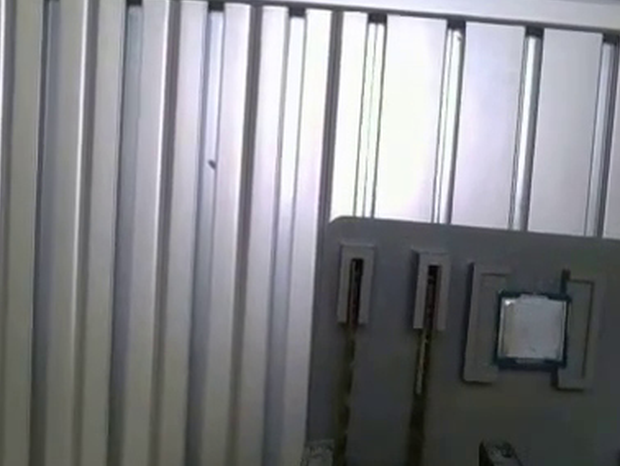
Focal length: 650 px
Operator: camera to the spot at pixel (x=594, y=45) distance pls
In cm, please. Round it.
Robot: 32 centimetres
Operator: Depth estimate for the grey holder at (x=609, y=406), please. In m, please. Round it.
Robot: 0.31 metres
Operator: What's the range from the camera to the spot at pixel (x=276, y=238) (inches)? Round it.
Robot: 13 inches
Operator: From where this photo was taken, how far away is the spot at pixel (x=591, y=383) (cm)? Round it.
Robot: 30 centimetres
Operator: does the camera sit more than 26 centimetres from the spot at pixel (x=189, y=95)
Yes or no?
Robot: Yes
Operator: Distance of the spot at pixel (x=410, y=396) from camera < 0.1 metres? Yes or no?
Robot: No
